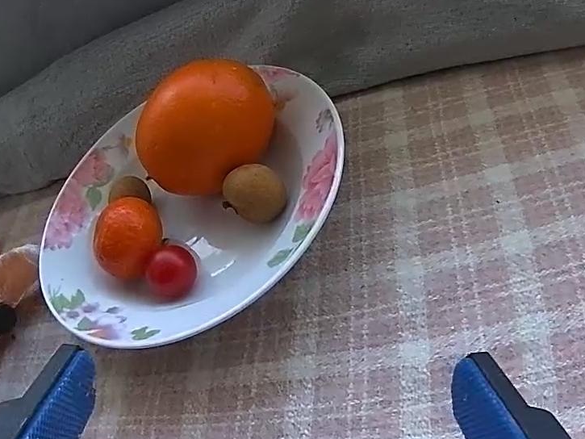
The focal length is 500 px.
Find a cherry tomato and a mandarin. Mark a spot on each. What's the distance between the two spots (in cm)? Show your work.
Cherry tomato: pixel (173, 269), depth: about 22.8 cm
Mandarin: pixel (205, 123), depth: about 22.8 cm
Offset across the image: about 6.9 cm
Depth offset = 22.8 - 22.8 = 0.0 cm
Distance = sqrt(offset across the image^2 + depth offset^2) = sqrt(6.9^2 + 0.0^2) = 6.9 cm
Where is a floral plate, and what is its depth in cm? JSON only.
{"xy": [316, 160], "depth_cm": 22.8}
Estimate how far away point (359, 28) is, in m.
0.261
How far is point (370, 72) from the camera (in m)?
0.272
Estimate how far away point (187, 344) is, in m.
0.227
